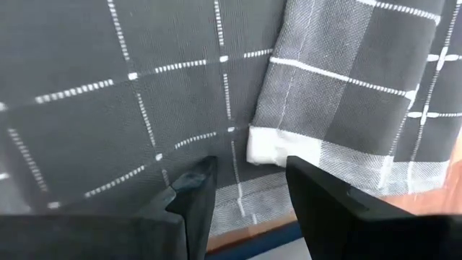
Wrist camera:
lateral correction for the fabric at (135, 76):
left
